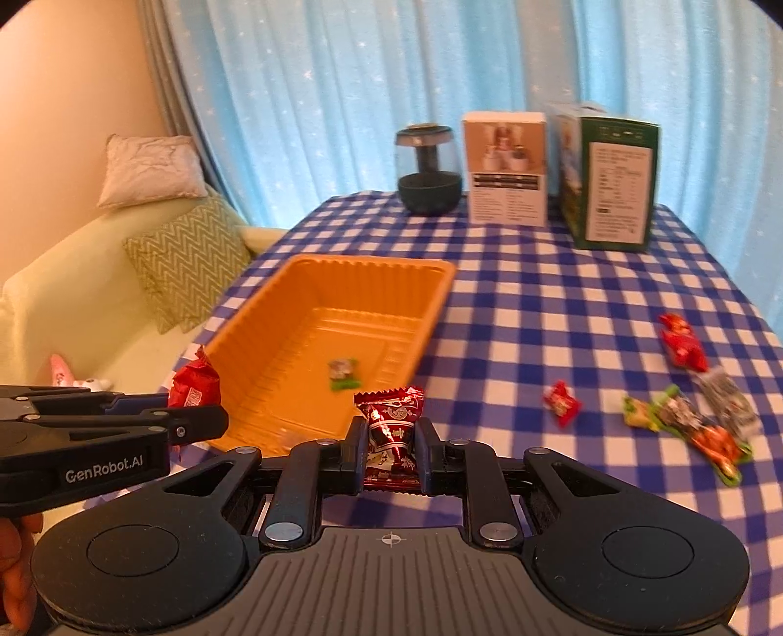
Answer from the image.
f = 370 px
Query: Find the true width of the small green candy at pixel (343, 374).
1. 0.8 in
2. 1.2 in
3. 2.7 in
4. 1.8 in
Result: 2. 1.2 in
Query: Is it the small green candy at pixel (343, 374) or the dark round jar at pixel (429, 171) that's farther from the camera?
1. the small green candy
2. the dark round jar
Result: 2. the dark round jar
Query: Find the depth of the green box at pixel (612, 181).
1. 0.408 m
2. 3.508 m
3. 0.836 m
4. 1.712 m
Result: 1. 0.408 m
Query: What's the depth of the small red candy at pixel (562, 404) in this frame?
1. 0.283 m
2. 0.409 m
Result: 1. 0.283 m
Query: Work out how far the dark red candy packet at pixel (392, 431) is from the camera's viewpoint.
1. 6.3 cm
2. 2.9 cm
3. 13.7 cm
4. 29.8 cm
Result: 3. 13.7 cm
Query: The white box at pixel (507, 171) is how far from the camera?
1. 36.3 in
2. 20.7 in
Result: 2. 20.7 in
